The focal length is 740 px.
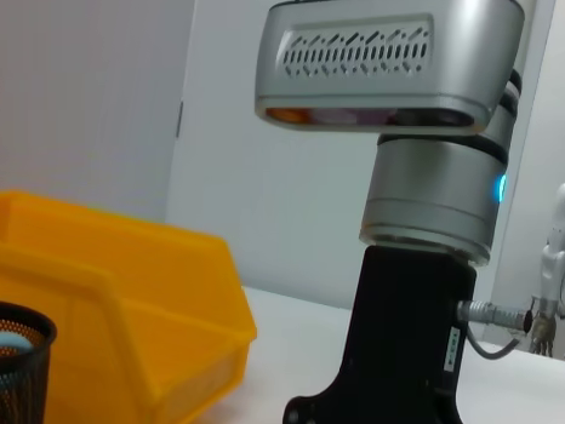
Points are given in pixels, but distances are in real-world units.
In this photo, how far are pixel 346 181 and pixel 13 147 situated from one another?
1.204 feet

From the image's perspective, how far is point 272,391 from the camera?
578 mm

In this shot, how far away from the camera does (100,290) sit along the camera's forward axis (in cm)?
39.8

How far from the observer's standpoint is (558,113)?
2411mm

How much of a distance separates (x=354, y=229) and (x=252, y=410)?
344 millimetres

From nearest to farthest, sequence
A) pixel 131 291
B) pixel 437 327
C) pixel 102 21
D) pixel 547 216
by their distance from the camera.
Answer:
pixel 437 327 < pixel 131 291 < pixel 102 21 < pixel 547 216

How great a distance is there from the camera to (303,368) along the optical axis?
2.083ft

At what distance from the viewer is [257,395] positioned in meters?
0.566

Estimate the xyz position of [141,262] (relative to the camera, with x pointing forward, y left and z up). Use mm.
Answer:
(535, 101, -36)

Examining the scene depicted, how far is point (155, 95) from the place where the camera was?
835 millimetres

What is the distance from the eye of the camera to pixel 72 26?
0.663m

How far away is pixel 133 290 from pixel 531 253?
2159mm

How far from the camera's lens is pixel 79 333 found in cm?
40.9

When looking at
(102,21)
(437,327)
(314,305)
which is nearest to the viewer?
(437,327)

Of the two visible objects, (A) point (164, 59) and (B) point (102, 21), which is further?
(A) point (164, 59)

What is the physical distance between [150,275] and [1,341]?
20.2cm

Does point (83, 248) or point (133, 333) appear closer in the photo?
point (133, 333)

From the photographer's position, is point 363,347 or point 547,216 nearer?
point 363,347

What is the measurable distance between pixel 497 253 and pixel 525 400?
0.196m

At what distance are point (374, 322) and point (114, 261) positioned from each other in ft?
0.912

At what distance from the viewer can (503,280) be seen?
251.8cm

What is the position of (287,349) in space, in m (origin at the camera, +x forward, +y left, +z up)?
(0.678, -0.005, -0.126)

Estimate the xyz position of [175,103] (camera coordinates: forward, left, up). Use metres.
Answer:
(0.882, 0.127, 0.129)
